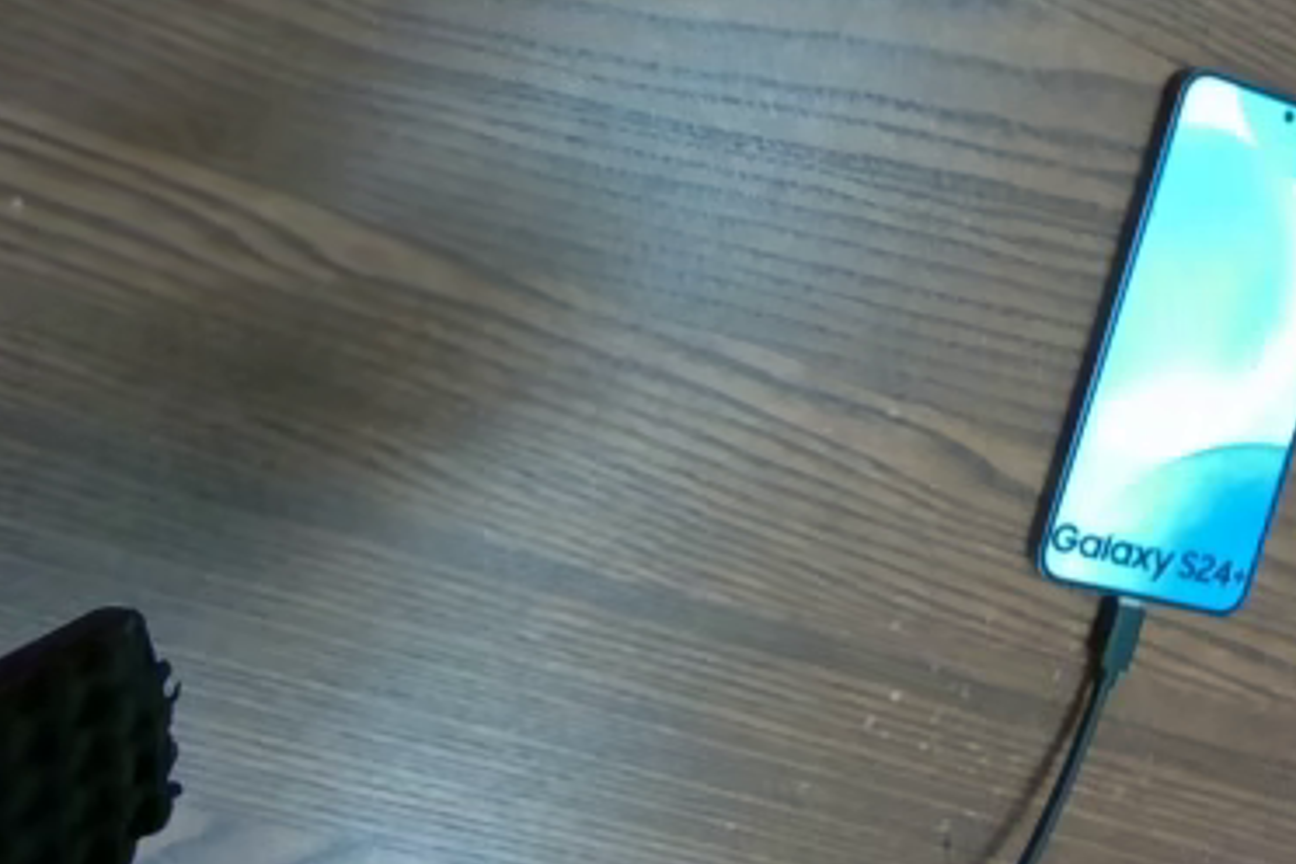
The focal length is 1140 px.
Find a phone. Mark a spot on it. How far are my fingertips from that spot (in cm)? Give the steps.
Where the fingertips would meet: pixel (698, 678), depth ≈ 9.5 cm
Phone: pixel (1259, 189), depth ≈ 33.6 cm
Forward = object depth - fingertip depth = 33.6 - 9.5 = 24.1 cm
Right of the fingertips ≈ 16.5 cm
Down from the fingertips ≈ -6.0 cm
Distance = sqrt(forward^2 + right^2 + down^2) = sqrt(24.1^2 + 16.5^2 + (-6.0)^2) = 29.8 cm
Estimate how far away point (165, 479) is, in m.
0.284
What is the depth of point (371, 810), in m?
0.307
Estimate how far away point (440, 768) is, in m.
0.310
